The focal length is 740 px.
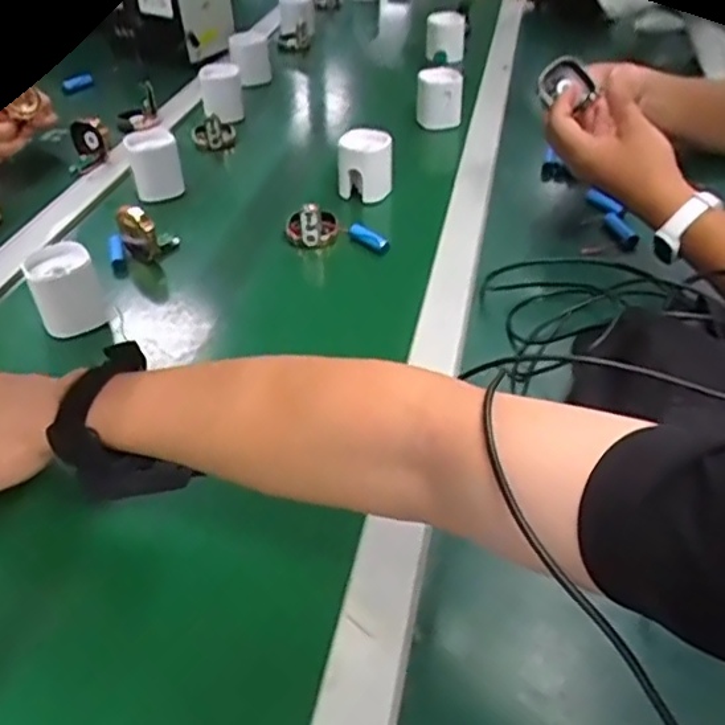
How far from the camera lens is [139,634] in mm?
457

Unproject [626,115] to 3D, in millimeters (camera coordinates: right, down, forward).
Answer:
(248, -232, 691)

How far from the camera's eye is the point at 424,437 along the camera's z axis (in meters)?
0.325

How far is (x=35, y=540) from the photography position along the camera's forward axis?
483 millimetres

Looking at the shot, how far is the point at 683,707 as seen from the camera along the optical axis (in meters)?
0.375

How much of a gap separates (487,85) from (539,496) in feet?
3.558

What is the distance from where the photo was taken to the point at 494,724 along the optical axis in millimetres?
412

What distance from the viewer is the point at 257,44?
1.179m

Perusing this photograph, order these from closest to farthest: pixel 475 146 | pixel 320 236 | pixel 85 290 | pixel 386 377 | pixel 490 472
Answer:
pixel 490 472
pixel 386 377
pixel 85 290
pixel 320 236
pixel 475 146

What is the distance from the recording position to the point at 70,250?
66.3 cm

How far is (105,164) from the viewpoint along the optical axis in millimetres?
950

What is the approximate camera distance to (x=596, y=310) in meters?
0.624

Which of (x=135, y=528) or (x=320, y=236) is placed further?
(x=320, y=236)

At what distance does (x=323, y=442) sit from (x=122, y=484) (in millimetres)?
162

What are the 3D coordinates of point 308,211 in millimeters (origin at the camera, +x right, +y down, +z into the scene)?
(-56, -158, 765)

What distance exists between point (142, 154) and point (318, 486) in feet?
2.036

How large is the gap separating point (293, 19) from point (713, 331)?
3.674ft

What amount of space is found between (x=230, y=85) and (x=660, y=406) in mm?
810

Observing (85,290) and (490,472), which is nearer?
(490,472)

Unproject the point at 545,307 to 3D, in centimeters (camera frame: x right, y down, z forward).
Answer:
(16.6, -5.0, 66.8)

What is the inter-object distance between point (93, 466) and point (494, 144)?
756 millimetres

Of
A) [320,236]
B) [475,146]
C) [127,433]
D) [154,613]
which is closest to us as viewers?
[127,433]

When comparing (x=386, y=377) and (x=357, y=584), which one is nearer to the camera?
(x=386, y=377)
